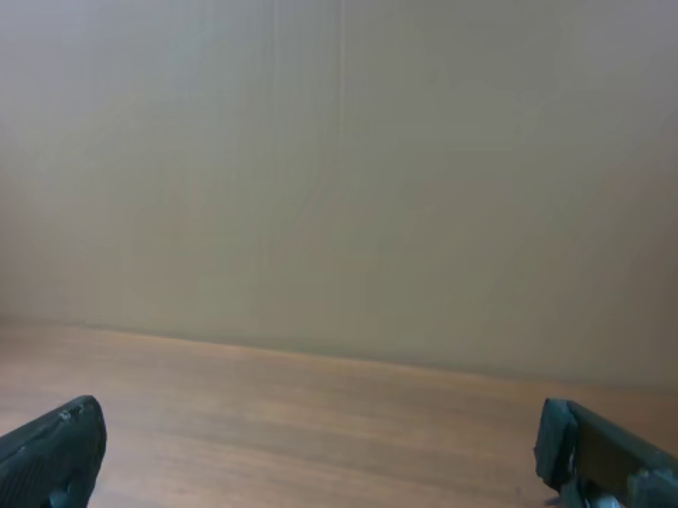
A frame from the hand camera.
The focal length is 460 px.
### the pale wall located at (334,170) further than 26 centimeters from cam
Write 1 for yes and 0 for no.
1

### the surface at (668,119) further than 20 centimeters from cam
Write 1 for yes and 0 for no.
1

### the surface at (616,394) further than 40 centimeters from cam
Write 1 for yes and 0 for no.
1

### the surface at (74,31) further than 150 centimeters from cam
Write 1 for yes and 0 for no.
0

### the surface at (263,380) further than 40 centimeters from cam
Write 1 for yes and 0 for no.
1

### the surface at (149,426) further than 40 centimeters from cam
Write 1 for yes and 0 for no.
1

